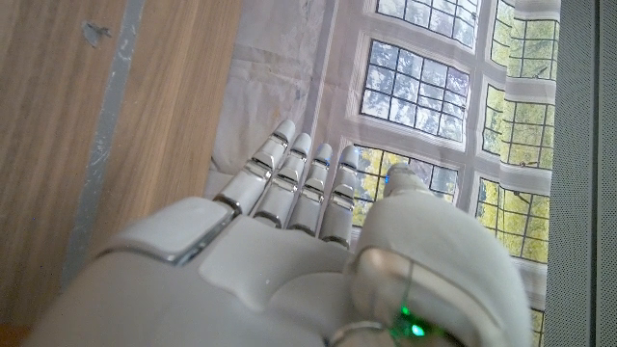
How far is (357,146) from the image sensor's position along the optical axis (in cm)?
46.9

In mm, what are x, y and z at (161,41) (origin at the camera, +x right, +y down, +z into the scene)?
(-167, -142, 237)

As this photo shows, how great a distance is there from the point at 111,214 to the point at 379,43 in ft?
1.802

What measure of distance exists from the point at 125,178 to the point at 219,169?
0.229 m

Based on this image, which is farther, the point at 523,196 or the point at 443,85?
the point at 523,196

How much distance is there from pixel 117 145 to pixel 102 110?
32mm

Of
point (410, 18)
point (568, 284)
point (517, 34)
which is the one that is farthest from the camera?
point (517, 34)

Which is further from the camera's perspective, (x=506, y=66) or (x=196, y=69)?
(x=506, y=66)

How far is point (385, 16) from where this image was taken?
0.496m

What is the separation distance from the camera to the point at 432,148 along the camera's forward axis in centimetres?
50.1

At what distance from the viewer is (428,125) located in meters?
0.501

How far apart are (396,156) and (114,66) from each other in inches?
18.44

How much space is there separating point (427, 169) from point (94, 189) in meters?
0.550

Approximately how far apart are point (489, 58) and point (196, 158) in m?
0.729

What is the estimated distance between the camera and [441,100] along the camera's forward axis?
1.677 feet

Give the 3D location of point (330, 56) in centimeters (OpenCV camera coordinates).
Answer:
(3.9, -25.5, 47.7)

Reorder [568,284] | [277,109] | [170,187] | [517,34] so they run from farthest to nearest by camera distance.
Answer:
[517,34], [568,284], [277,109], [170,187]

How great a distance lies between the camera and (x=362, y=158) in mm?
468

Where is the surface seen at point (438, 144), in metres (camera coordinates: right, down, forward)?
(0.295, -0.080, 0.504)

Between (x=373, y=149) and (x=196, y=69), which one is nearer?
(x=196, y=69)

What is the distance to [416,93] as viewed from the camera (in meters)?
0.499

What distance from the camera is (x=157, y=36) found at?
230 millimetres

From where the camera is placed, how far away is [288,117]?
460mm
